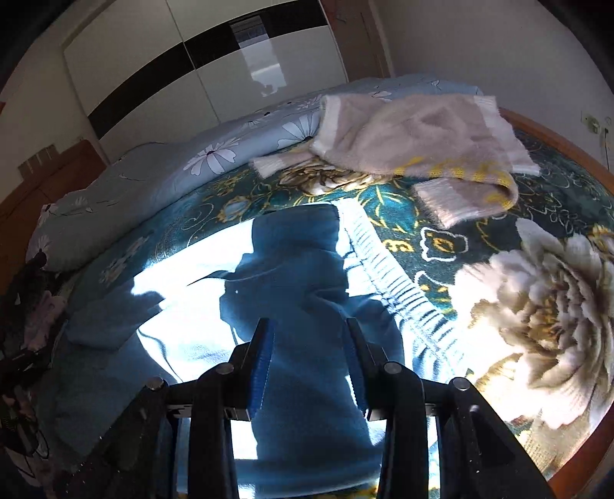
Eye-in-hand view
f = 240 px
### Which has the lower depth value, the point at (178, 264) or the point at (148, 149)?
the point at (178, 264)

### Does the point at (221, 125) appear closer to the camera than the point at (448, 427) in this picture? Yes or no?
no

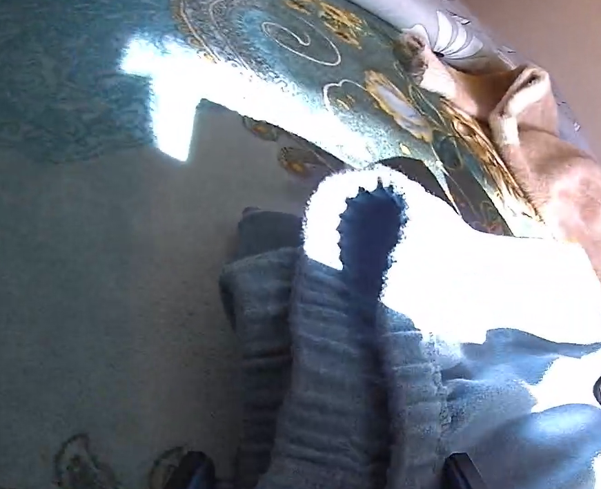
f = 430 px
### Which has the lower depth value, the point at (471, 80) or the point at (349, 430)?
the point at (349, 430)

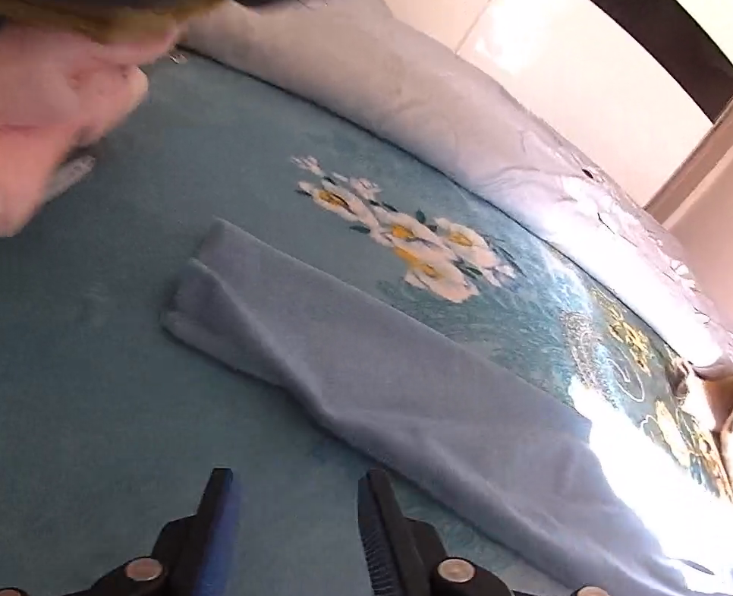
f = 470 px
### Which has the lower depth value, the point at (1, 137) or the point at (516, 279)?
the point at (1, 137)

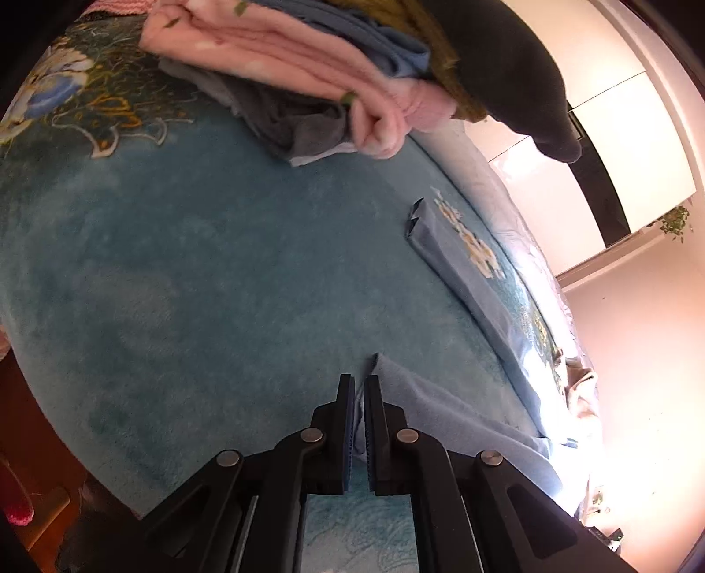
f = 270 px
### Which has the lower depth value, the point at (383, 315) or the point at (480, 465)?
the point at (480, 465)

